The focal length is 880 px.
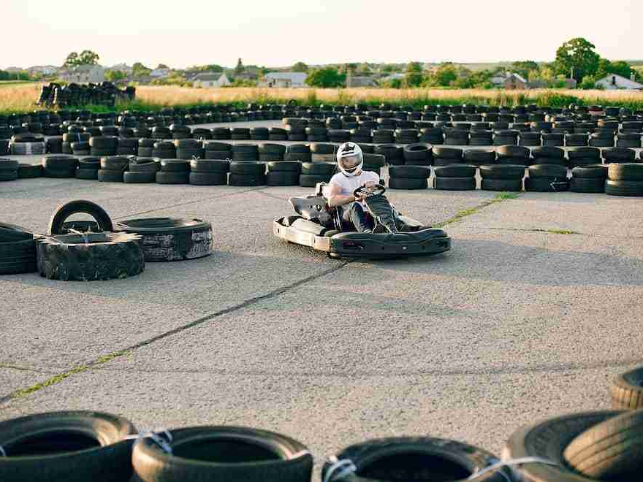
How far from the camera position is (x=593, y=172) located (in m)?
12.9

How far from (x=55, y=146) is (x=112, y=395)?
16.5 m

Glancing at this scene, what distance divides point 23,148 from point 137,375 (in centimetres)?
1652

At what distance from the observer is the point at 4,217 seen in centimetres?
1060

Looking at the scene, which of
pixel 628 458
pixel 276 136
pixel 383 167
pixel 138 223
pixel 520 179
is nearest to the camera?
pixel 628 458

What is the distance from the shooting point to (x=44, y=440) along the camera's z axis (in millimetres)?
3471

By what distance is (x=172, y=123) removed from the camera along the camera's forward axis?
95.7ft

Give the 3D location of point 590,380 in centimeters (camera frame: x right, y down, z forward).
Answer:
(144, 75, 473)

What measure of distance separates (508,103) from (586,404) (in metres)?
34.5

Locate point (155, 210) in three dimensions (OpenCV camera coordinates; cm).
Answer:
(-215, -39, 1136)

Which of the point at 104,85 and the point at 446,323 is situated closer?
the point at 446,323

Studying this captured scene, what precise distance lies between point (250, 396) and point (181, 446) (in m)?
1.21

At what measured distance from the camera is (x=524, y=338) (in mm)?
5516

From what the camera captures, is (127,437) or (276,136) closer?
(127,437)

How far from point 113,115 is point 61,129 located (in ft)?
18.2

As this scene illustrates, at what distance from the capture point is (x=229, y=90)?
152ft

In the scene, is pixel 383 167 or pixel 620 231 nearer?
pixel 620 231

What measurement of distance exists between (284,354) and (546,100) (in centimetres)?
3408

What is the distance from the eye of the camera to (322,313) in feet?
19.9

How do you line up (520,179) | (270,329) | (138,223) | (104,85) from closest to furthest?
(270,329), (138,223), (520,179), (104,85)

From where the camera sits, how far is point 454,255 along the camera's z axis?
26.8 ft

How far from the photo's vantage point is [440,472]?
3.17 meters

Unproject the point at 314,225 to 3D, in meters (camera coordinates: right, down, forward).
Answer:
(-0.07, -0.15, 8.32)
